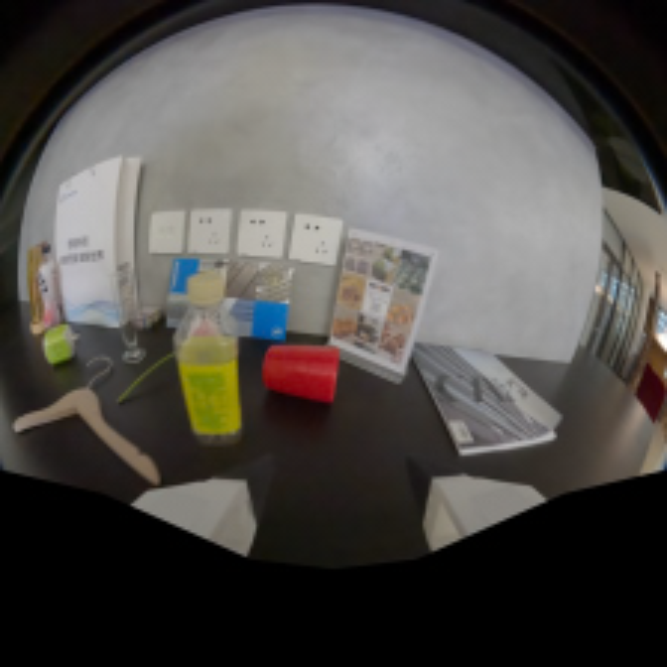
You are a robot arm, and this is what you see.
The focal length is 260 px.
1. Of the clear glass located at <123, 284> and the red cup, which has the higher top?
the clear glass
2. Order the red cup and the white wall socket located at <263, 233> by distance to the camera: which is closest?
the red cup
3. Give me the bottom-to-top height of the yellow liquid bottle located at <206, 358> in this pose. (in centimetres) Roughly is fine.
roughly 17cm
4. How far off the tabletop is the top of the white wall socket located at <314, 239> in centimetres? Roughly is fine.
roughly 22cm
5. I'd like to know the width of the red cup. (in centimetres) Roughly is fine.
roughly 6cm
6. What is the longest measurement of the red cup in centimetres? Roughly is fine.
roughly 9cm
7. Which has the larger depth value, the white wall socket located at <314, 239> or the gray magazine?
the white wall socket
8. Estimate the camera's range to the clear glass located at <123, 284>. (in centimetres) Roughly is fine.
roughly 39cm
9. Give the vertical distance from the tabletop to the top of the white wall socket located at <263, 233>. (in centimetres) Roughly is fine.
roughly 22cm
